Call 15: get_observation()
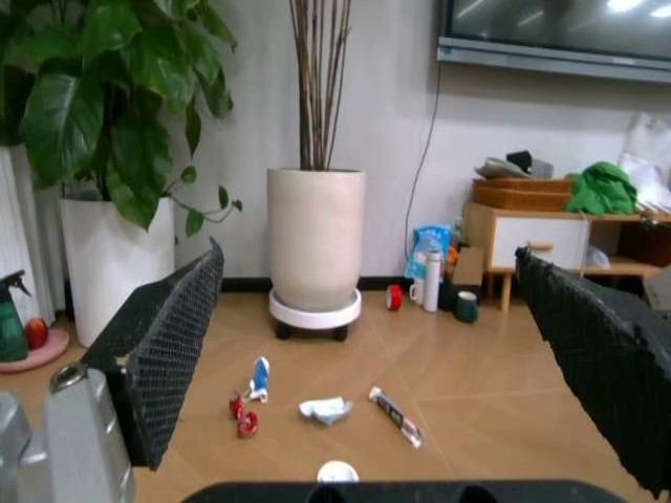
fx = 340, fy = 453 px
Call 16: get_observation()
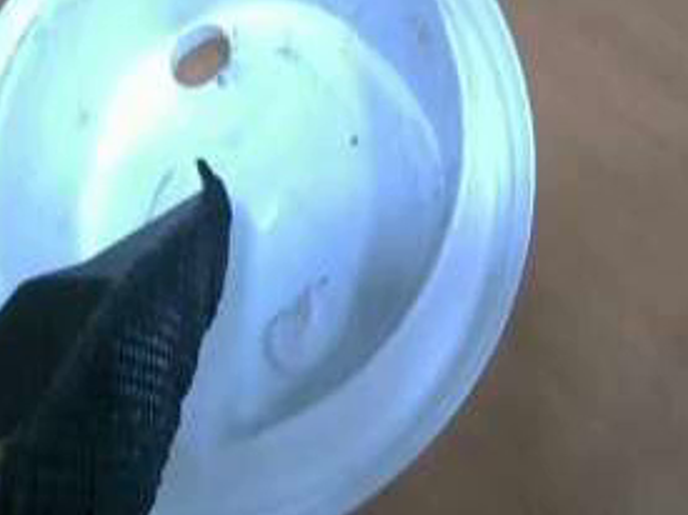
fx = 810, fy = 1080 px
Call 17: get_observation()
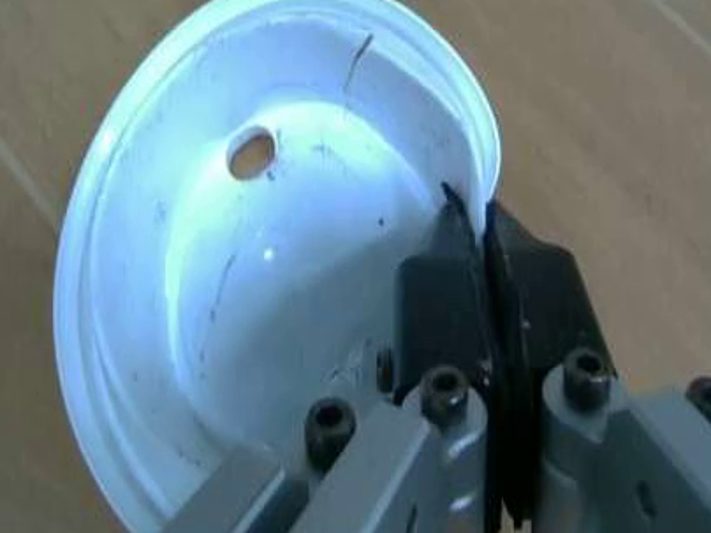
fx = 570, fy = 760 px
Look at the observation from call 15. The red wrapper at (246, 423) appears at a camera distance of 89 cm.
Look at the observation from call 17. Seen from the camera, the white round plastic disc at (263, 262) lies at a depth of 14 cm.
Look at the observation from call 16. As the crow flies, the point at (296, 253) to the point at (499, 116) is 4 cm.
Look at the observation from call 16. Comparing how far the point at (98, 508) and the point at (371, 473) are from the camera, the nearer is the point at (98, 508).
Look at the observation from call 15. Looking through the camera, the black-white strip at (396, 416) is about 94 cm away.
